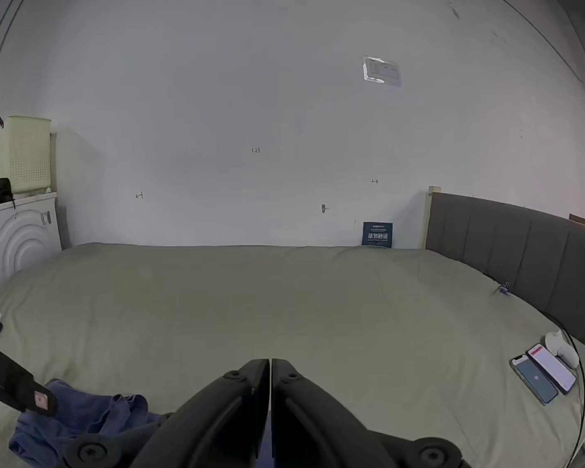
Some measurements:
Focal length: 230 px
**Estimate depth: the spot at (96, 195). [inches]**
I'd estimate 40.5 in.

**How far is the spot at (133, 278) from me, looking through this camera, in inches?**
24.9 in.

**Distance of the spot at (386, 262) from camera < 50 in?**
yes

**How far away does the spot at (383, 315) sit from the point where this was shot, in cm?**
That's 50.4 cm.

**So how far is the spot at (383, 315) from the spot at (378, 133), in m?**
Looks like 0.959 m.

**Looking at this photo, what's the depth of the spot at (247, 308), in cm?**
Roughly 52.1 cm.

